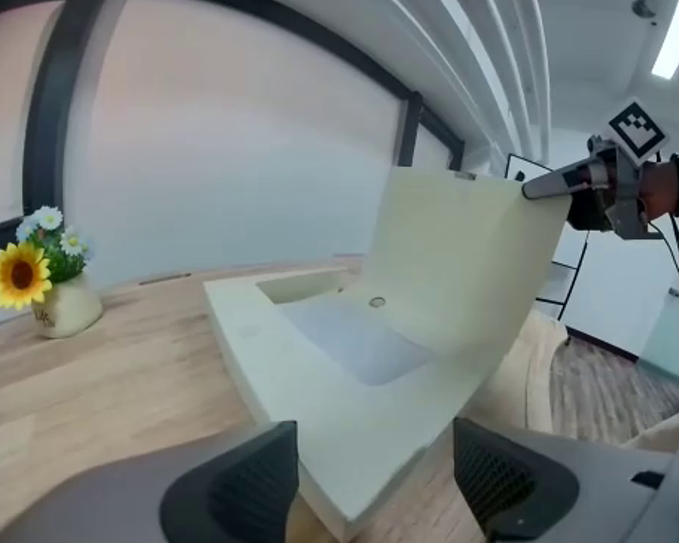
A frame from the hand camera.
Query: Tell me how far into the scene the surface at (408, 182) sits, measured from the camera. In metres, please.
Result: approximately 0.347 m
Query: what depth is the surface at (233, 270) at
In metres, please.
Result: approximately 0.572 m
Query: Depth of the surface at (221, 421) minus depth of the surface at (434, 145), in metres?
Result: approximately -1.484 m
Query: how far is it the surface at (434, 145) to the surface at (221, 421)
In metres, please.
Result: approximately 2.062 m
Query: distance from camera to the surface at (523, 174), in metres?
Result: approximately 1.579 m
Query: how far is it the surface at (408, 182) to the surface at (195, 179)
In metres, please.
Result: approximately 0.784 m
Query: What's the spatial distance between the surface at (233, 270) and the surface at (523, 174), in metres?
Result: approximately 2.328 m
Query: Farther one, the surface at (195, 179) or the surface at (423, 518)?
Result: the surface at (195, 179)
